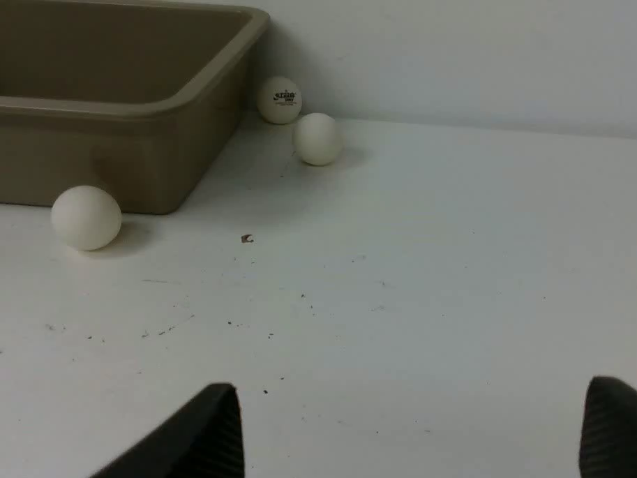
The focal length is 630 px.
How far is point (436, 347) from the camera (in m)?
0.347
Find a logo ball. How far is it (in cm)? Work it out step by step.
Pixel: (279, 99)
Edges: (279, 77), (279, 124)
Span in the image = 124 - 77 = 47 px
Actual span ≈ 4.0 cm
Depth = focal length × actual span / span in the image = 630 × 4.0 / 47 = 53.6 cm
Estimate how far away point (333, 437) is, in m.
0.297
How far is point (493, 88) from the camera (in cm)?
57.3
